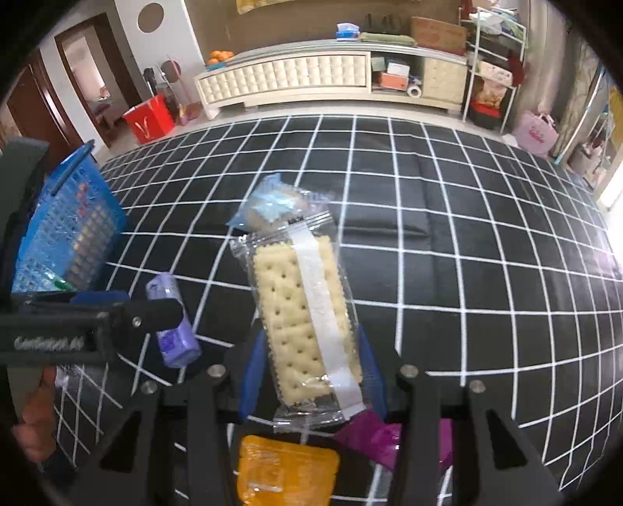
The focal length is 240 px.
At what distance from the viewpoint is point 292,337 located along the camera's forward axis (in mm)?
106

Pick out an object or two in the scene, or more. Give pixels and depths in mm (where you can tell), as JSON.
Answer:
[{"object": "magenta wrapper", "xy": [373, 440], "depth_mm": 114}, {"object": "orange sachet", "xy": [286, 470]}]

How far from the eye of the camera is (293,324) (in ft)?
0.354

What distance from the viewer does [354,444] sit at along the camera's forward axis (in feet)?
0.381

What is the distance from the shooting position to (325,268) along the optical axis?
0.371 ft

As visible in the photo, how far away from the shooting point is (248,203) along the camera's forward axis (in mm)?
203

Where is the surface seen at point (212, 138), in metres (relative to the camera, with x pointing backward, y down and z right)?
(-0.331, -0.210, -0.166)

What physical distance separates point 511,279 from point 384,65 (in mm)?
1379

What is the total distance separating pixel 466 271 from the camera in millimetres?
168

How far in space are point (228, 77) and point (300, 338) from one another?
5.263ft

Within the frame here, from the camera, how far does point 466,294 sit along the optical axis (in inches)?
6.24

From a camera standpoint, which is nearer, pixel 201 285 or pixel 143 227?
pixel 201 285

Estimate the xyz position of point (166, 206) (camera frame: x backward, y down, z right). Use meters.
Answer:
(-0.258, -0.075, -0.188)

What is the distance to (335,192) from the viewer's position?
22.6 cm

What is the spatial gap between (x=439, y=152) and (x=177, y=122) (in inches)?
78.95

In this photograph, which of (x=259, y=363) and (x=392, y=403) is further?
(x=259, y=363)

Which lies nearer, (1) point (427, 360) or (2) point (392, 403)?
(2) point (392, 403)

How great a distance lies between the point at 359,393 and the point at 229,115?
5.609 feet
